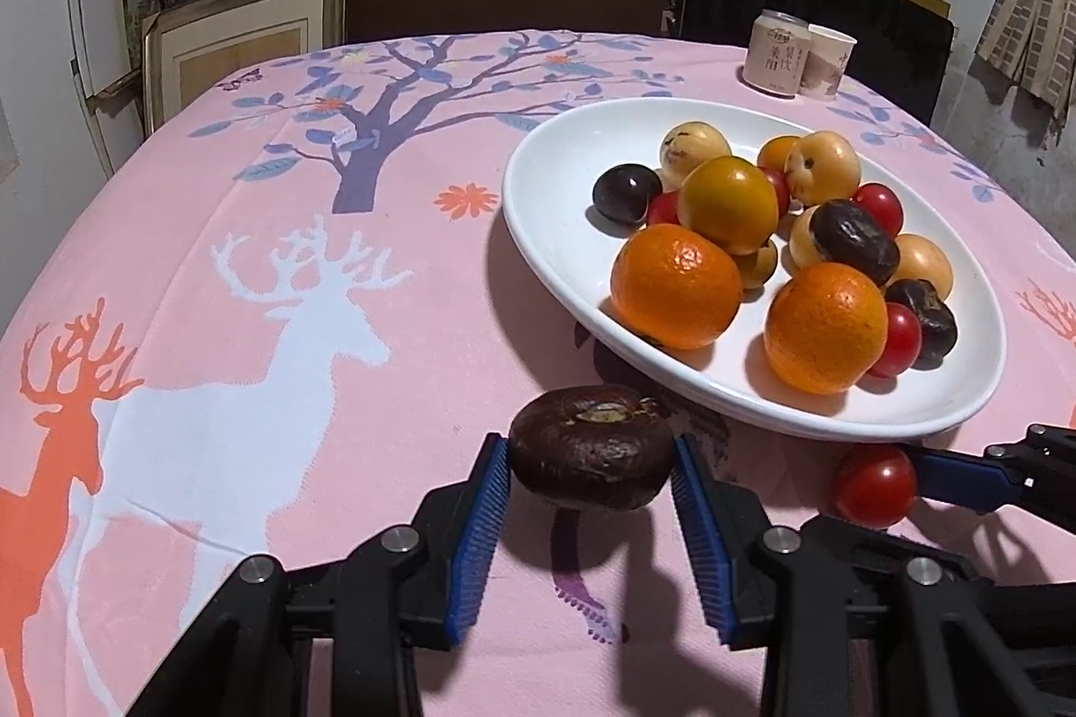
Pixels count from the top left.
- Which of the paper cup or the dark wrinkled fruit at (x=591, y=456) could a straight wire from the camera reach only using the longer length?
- the paper cup
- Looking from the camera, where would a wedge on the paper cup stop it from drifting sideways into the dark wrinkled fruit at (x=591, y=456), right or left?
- left
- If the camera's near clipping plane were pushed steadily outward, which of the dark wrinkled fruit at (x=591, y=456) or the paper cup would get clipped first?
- the dark wrinkled fruit
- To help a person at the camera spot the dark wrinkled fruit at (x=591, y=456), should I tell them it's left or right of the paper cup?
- left
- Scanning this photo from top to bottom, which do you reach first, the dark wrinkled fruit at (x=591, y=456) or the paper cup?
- the paper cup
